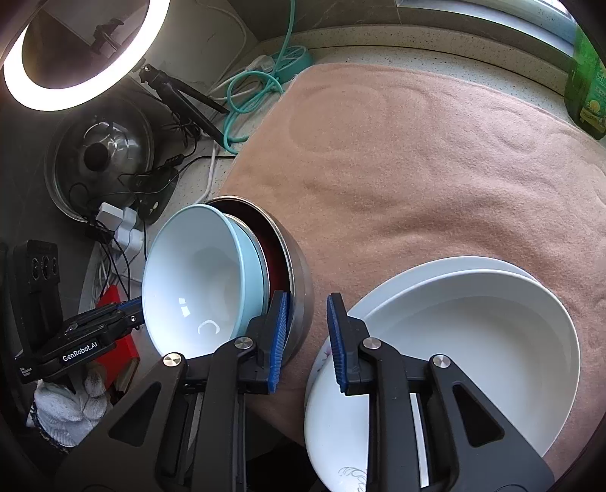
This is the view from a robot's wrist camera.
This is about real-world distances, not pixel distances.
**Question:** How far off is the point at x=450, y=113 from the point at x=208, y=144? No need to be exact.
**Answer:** roughly 0.39 m

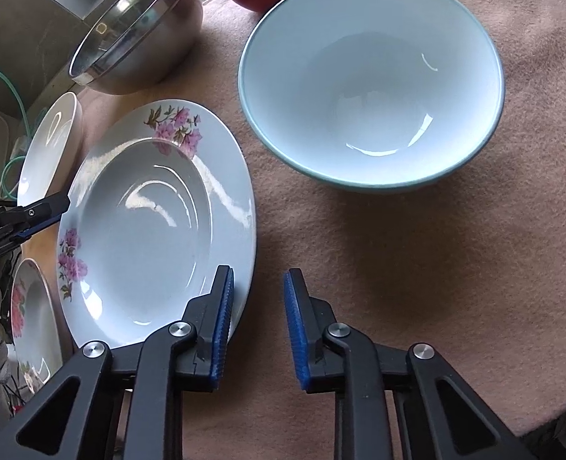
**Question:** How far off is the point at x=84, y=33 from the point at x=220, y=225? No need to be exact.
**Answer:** roughly 0.47 m

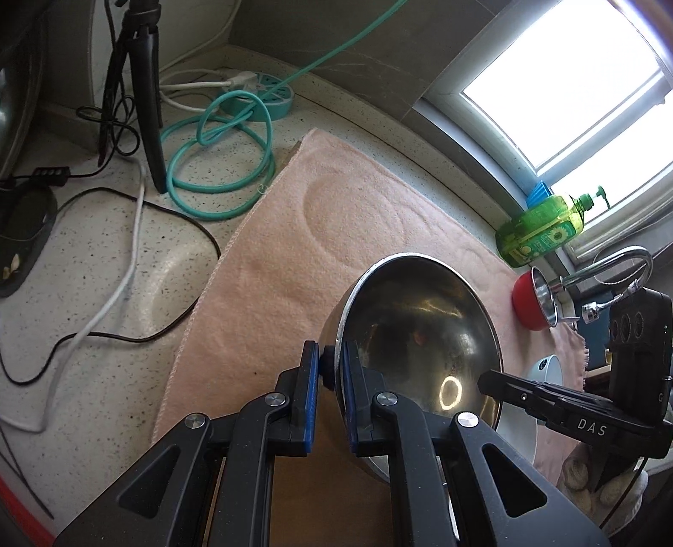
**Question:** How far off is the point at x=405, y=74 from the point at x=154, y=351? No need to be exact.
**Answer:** roughly 0.46 m

